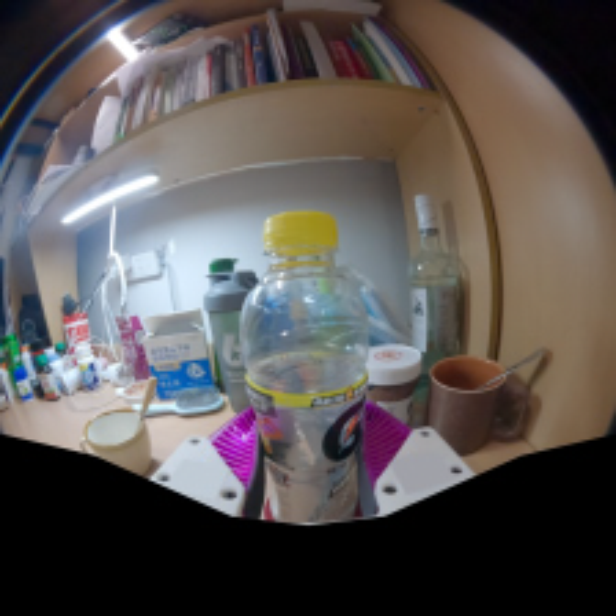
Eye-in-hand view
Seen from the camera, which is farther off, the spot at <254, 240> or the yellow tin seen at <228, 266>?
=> Not visible
Give a pixel on a brown cup, and its distance along the optical axis in inches.
=> <468, 402>, 7.2 inches
how far apart the wooden shelf seen at <262, 116> and the spot at <358, 372>
[inches] Leave out the unit.
=> 14.6
Does this frame include the yellow cap?
=> Yes
